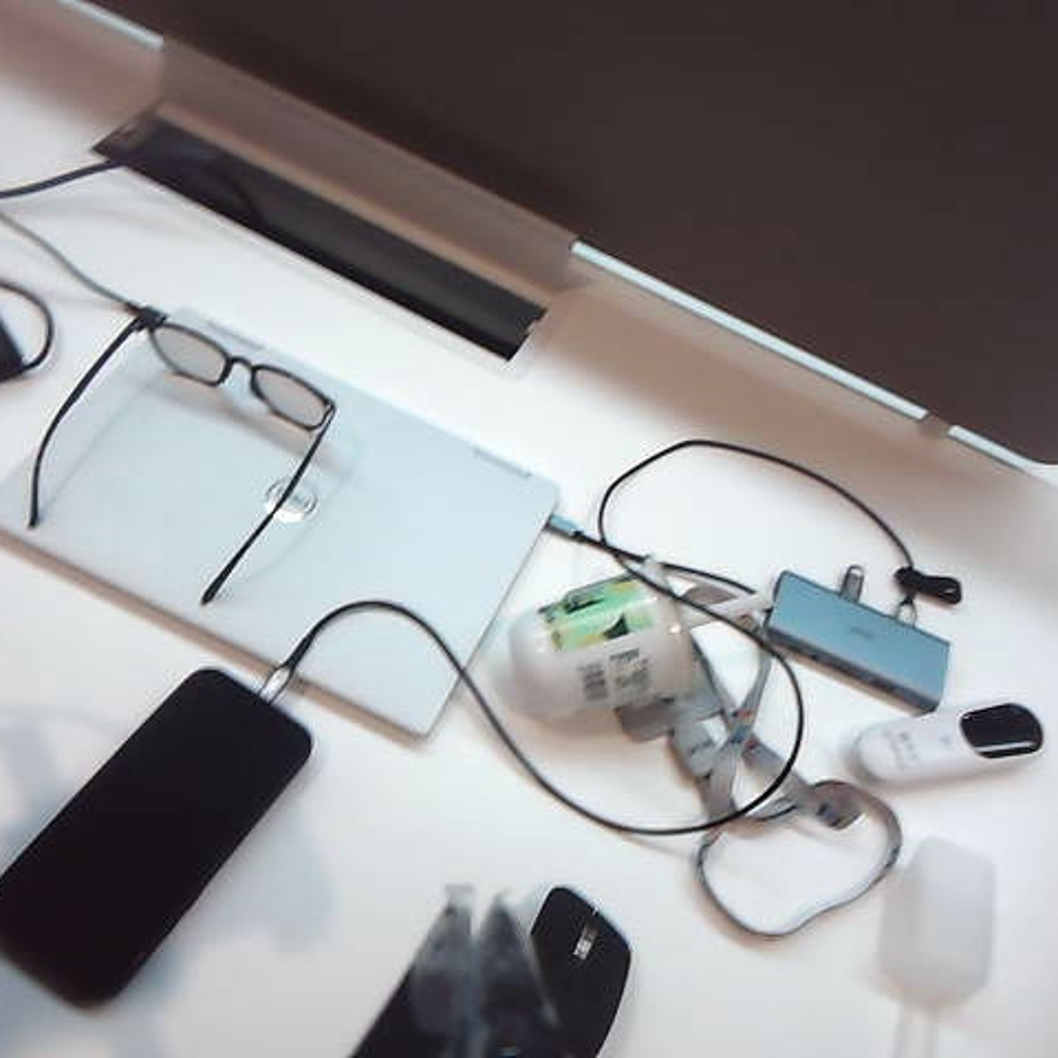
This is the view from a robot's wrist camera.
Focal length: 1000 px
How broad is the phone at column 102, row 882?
8.3cm
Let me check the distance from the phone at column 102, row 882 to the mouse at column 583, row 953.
24.2cm
